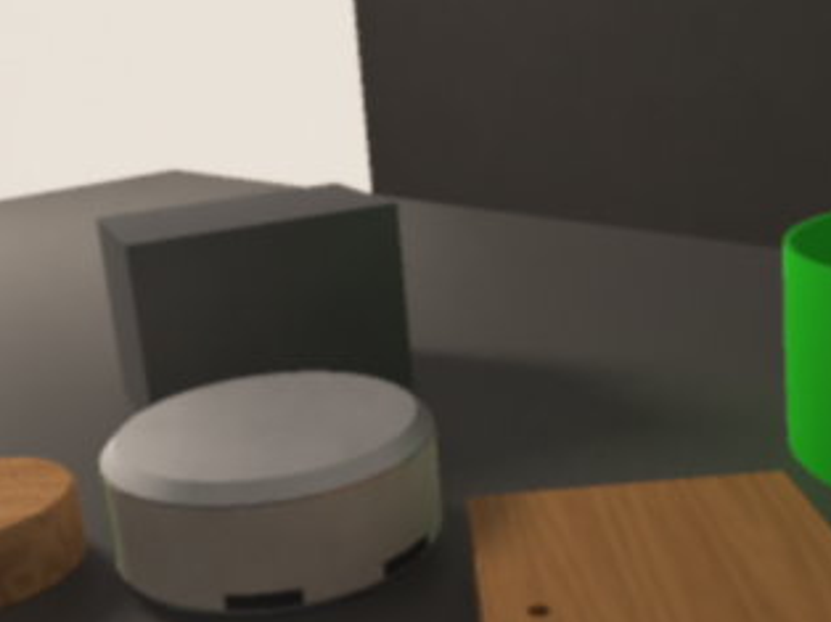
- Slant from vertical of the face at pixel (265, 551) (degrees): 0
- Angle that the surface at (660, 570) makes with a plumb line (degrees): 90
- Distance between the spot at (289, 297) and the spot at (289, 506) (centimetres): 15
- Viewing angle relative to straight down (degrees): 75
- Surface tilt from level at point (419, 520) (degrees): 90
